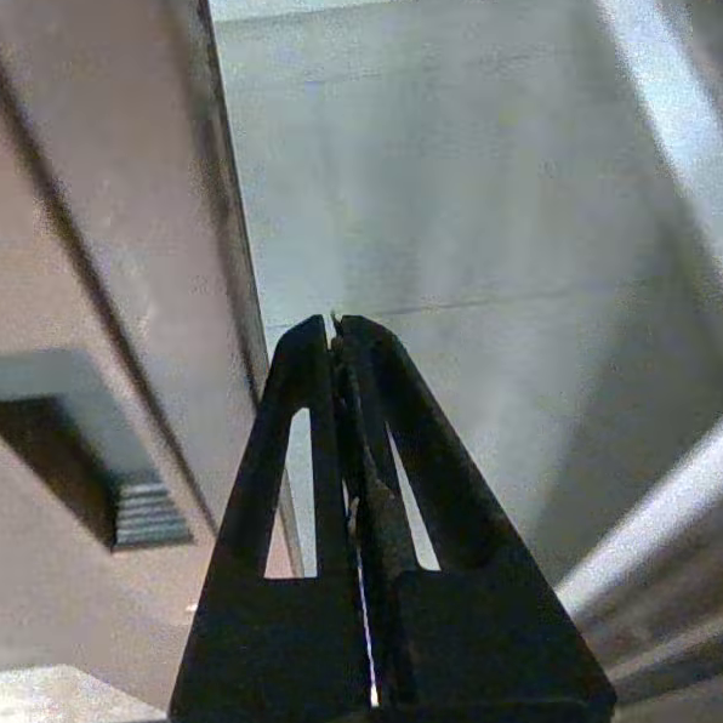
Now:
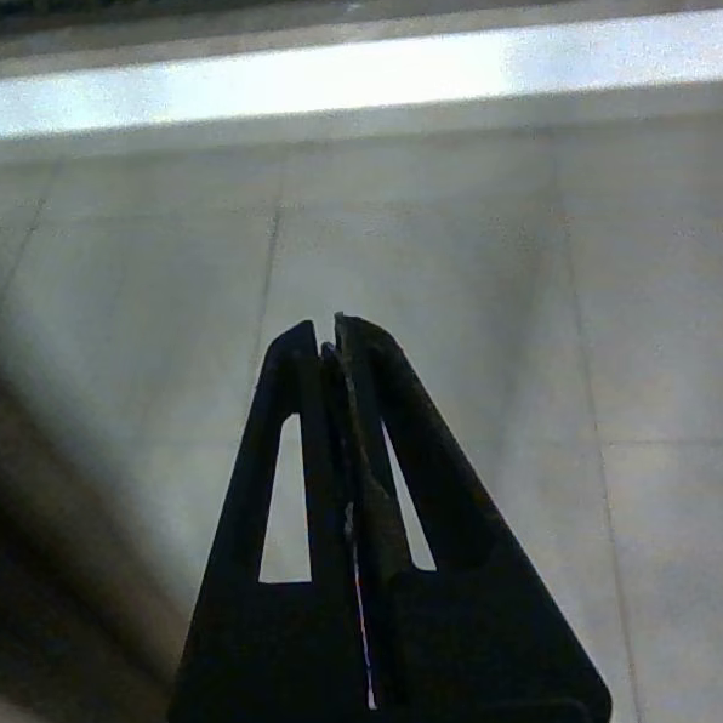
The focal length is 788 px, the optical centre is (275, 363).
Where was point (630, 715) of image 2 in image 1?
hidden
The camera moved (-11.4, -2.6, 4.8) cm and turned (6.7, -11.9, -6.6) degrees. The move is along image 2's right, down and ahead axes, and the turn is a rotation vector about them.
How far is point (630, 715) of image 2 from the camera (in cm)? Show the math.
Same point in image 1: hidden, so can't triangulate
Depth by eye ≈ 115.3 cm
